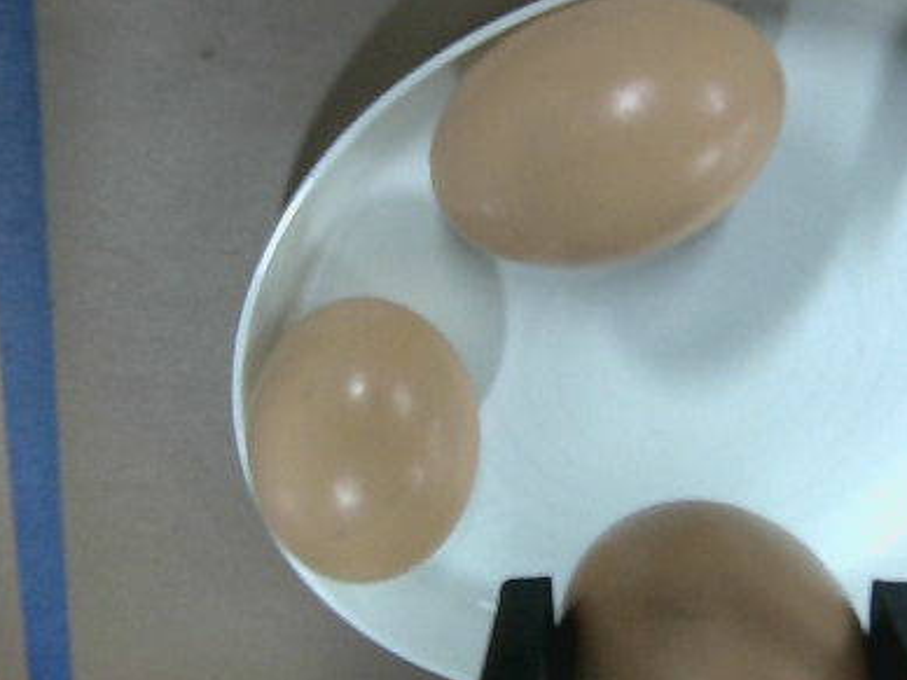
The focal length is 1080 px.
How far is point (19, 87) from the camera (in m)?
0.181
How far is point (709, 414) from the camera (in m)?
0.236
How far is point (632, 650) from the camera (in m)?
0.138
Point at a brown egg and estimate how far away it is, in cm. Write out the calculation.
Location: (721, 664)
Edges: (573, 676), (866, 676)
Size in the image = 866 - 573 = 293 px
Real size ≈ 3.8 cm
Distance from the camera = focal length * real size / size in the image = 1080 * 3.8 / 293 = 14.0 cm
